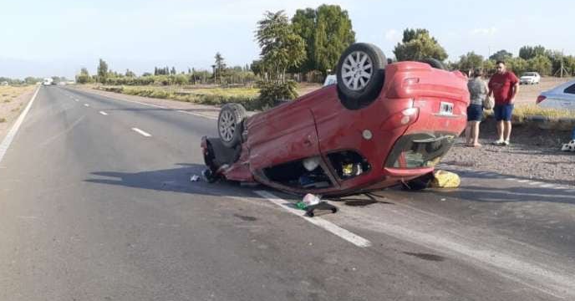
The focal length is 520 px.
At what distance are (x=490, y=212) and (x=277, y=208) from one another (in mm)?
2559

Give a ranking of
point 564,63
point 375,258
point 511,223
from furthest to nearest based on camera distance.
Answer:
point 564,63 → point 511,223 → point 375,258

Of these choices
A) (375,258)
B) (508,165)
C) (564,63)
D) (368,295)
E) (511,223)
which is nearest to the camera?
(368,295)

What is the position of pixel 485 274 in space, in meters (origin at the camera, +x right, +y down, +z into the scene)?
(1.61, 1.01, 4.11)

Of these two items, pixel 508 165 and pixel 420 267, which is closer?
pixel 420 267

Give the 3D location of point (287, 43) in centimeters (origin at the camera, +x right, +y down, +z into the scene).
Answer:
(-1, -617, 2979)

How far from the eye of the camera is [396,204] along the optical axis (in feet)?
21.3

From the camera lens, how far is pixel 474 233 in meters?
5.20

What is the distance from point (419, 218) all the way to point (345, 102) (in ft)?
5.14

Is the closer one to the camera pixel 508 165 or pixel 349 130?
pixel 349 130

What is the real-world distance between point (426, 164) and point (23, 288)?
4.46 meters

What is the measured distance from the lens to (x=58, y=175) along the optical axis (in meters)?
9.49

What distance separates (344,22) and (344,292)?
2751 inches

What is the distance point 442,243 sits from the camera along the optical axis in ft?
16.1

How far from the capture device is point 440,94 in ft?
18.4

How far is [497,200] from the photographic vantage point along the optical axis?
6.54 m

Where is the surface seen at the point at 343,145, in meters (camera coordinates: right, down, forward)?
(0.64, -0.05, 5.84)

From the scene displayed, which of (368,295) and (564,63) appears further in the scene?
(564,63)

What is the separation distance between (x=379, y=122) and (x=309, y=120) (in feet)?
3.45

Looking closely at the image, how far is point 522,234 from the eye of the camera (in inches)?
202

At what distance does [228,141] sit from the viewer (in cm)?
814

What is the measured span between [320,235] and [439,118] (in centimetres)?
185

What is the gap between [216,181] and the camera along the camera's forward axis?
27.1ft
